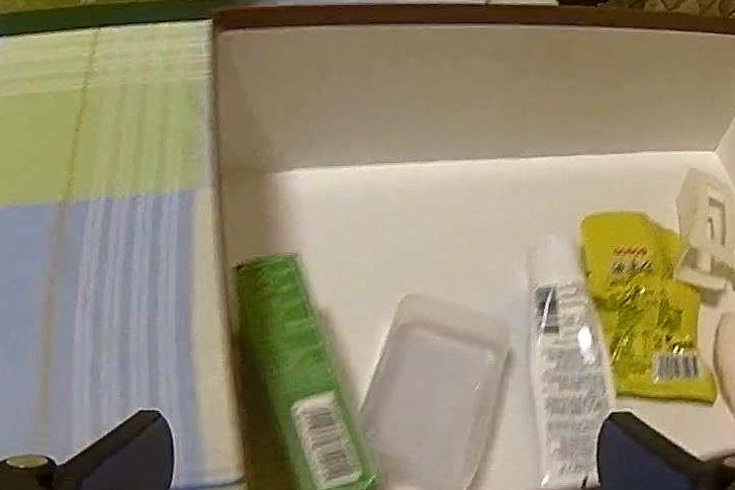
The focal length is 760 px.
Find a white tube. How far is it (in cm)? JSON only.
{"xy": [562, 352], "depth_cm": 36.8}
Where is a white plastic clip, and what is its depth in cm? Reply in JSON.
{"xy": [710, 234], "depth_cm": 41.4}
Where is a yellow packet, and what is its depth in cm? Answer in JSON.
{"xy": [649, 311], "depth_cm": 38.8}
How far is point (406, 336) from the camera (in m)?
0.38
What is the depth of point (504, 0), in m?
0.58
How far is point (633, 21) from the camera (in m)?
0.39
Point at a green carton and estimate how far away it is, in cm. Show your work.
Pixel: (304, 377)
Edge pixels: (263, 397), (340, 370)
Size in pixels = sqrt((340 - 263)^2 + (397 - 370)^2) = 82 px
Physical size ≈ 3.2 cm
Depth = focal length * physical size / size in pixels = 760 * 3.2 / 82 = 29.7 cm
